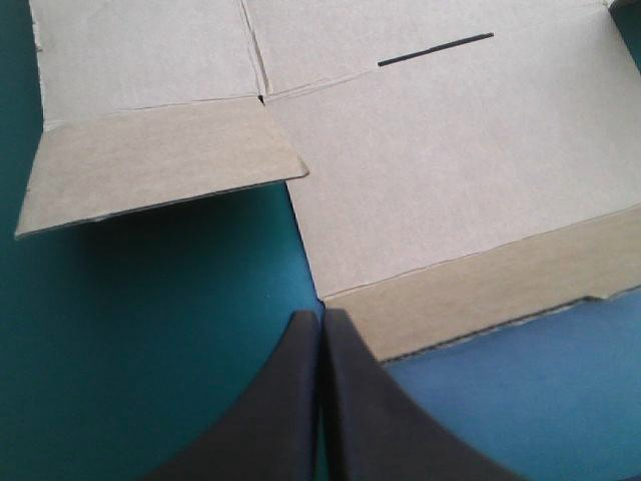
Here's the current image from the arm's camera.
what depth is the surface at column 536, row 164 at 21.4 cm
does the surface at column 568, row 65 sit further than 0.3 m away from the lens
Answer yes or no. No
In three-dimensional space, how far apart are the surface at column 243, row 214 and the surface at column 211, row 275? 2.8 cm
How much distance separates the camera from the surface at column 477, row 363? 19.3 cm
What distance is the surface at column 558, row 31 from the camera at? 23.0 cm
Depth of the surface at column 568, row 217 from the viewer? 20.8 cm
